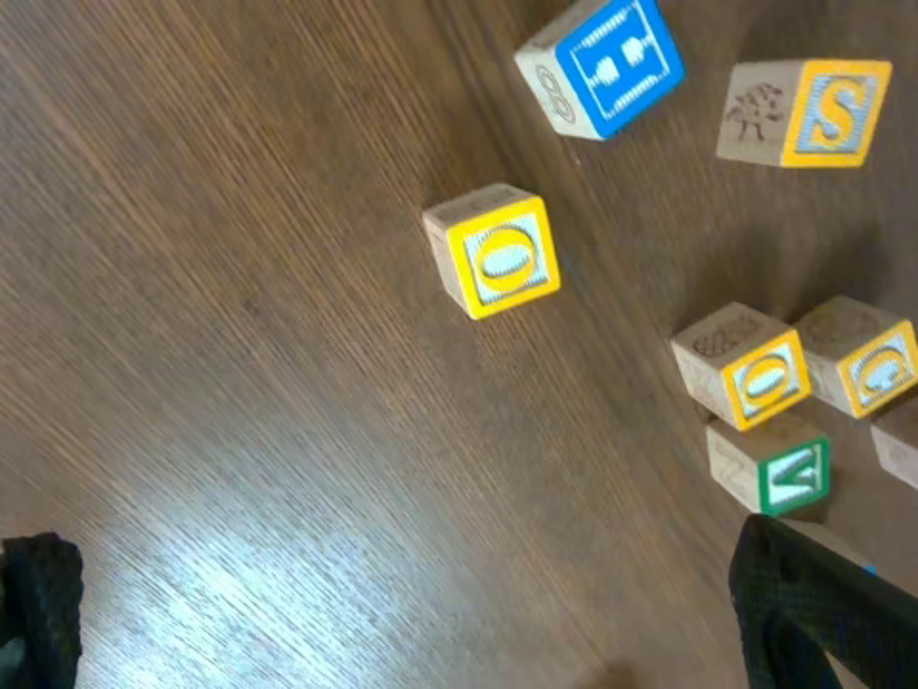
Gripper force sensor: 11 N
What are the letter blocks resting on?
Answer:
A brown wood-grain surface
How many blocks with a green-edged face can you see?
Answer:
One
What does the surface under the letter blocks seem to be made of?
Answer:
Wood
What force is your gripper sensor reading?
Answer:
11 N
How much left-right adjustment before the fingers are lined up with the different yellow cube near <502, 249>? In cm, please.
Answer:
right by 3.4 centimeters
